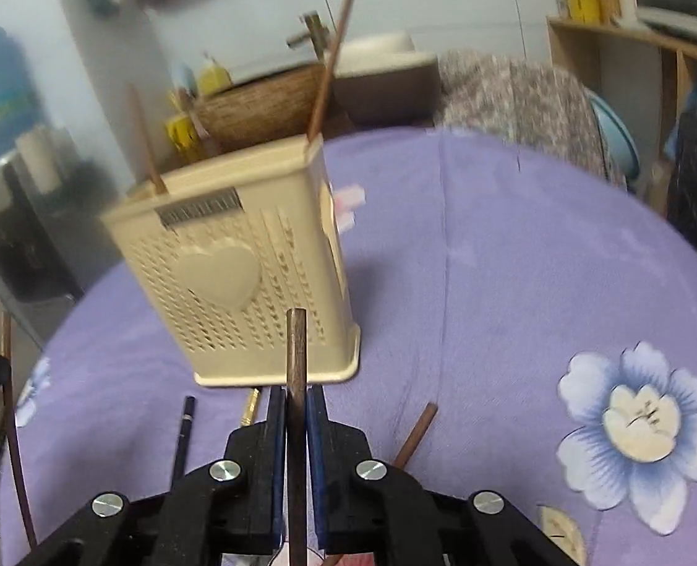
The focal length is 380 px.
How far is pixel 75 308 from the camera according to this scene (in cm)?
43.2

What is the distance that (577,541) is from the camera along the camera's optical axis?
145 mm

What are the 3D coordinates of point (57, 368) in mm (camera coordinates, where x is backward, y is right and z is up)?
(-339, -335, -98)

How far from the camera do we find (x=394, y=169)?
0.52m

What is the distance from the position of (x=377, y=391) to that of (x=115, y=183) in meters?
1.02

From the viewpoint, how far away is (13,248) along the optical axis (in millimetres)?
747

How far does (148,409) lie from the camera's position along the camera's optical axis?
0.28m

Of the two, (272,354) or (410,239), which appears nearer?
(272,354)

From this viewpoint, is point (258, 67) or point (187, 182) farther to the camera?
point (258, 67)

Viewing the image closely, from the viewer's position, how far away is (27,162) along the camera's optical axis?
2.109 ft

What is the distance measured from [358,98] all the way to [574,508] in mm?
743

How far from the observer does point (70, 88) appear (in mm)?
728

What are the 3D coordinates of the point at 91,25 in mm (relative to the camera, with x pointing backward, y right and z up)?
(-697, -676, 744)

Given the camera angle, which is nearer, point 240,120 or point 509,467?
point 509,467

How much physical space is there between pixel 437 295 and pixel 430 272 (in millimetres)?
32

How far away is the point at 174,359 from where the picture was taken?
31.7cm

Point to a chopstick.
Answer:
[296,359]

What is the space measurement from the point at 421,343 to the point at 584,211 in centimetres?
25.9
